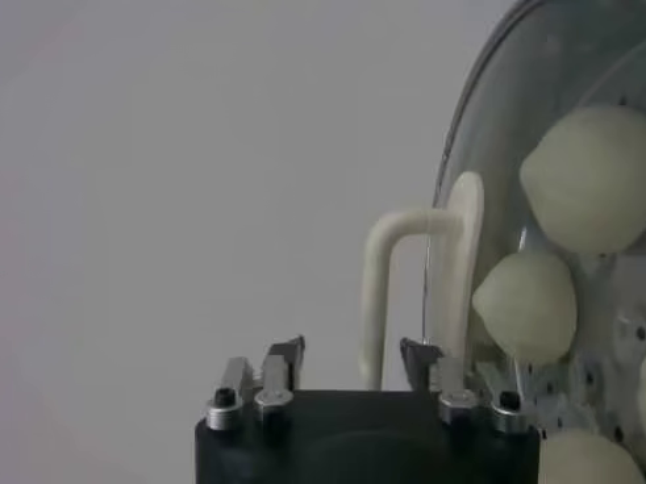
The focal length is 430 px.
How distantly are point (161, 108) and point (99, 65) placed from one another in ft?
0.311

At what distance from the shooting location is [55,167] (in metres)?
0.572

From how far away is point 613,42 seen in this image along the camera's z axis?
0.699 ft

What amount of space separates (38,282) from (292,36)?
45.9 centimetres

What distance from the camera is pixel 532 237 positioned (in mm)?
306

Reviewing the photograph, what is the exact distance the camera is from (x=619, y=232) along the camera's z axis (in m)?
0.209

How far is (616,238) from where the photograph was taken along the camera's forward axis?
0.212 m

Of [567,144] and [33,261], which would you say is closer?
[567,144]

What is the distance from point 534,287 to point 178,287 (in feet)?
1.504

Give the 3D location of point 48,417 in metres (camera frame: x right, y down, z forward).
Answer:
(-0.375, 0.240, 0.598)

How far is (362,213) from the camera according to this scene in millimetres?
561

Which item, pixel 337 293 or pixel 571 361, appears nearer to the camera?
pixel 571 361

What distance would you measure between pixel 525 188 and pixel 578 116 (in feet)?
0.147

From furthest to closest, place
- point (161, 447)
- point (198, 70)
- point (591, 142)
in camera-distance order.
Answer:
point (161, 447)
point (198, 70)
point (591, 142)

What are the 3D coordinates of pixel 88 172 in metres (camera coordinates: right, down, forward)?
(-0.304, -0.089, 0.571)

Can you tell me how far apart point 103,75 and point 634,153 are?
58.4 centimetres

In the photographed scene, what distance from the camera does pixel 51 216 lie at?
1.890 ft

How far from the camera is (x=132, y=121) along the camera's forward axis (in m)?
0.563

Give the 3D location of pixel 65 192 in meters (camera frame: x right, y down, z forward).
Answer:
(-0.336, -0.064, 0.574)

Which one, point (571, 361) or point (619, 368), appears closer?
point (619, 368)

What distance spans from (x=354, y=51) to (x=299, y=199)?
0.193 metres

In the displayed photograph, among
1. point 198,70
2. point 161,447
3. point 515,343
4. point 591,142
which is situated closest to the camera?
point 591,142

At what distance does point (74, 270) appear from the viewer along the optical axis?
58.1cm
